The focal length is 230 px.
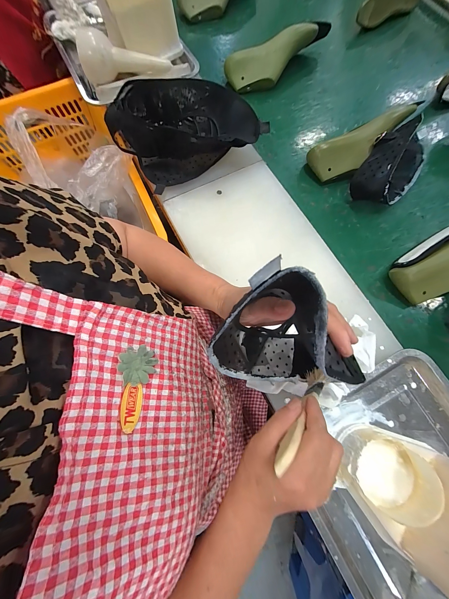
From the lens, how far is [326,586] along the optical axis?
2.079 feet

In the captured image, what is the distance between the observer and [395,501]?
0.993 ft

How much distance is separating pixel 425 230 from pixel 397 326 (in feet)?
0.805

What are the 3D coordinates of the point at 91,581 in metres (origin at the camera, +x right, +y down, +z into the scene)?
(-0.084, 0.177, 0.146)

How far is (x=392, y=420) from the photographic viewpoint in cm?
37.0

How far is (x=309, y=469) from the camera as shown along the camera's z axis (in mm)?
201

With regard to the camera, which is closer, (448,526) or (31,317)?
(31,317)

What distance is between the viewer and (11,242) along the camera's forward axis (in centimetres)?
16.9

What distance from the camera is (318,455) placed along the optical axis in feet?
0.695

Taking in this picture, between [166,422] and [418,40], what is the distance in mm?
1331

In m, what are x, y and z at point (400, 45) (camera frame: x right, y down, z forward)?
(0.593, -0.854, 0.779)

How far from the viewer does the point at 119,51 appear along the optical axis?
0.528 metres

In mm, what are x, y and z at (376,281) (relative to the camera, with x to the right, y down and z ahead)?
(323, -39, 492)

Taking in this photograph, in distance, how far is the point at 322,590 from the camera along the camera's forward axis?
642 mm

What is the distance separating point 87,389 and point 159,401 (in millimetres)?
67

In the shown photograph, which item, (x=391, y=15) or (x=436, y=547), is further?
(x=391, y=15)

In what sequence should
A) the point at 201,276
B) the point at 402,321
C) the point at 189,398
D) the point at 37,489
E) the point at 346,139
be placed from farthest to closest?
the point at 346,139 → the point at 402,321 → the point at 201,276 → the point at 189,398 → the point at 37,489

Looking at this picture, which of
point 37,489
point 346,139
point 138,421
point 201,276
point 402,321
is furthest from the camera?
point 346,139

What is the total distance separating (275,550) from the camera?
1003 mm

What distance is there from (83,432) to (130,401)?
0.041 metres

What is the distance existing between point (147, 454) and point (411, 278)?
1.724ft

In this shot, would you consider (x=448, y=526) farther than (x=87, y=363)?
Yes

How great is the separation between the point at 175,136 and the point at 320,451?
21.56 inches
